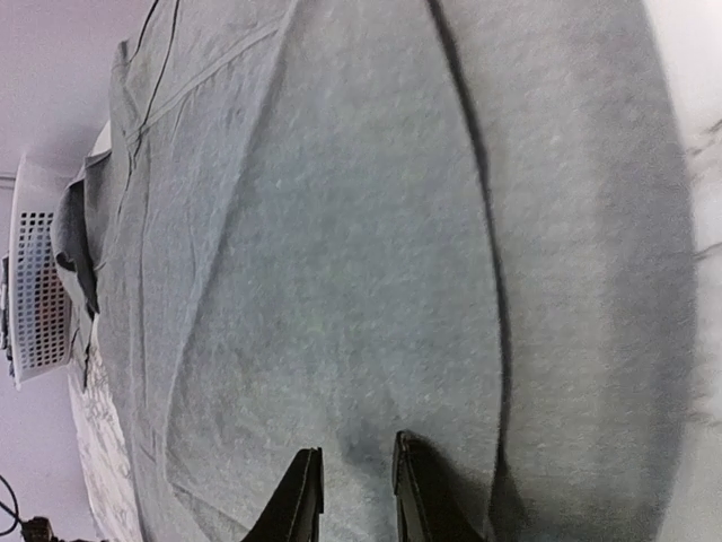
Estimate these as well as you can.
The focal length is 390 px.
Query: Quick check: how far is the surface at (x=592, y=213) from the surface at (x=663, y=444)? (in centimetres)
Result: Straight line: 5.1 cm.
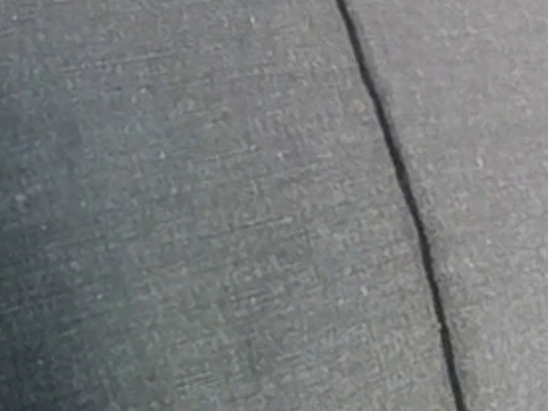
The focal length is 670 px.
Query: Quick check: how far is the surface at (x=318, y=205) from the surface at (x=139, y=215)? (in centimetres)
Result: Straight line: 3.0 cm.
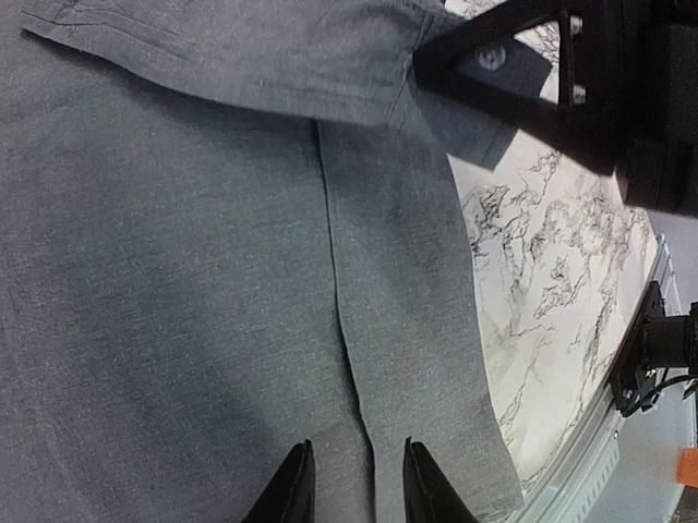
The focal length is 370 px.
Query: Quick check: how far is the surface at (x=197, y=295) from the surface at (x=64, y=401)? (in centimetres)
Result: Straight line: 8.2 cm.
